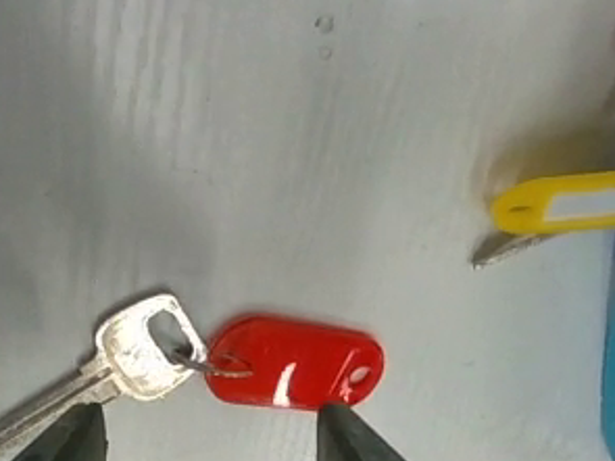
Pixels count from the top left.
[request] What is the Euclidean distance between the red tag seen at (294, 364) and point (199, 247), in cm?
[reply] 4
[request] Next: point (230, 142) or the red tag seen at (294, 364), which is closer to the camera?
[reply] point (230, 142)
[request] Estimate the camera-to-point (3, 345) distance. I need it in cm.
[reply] 15
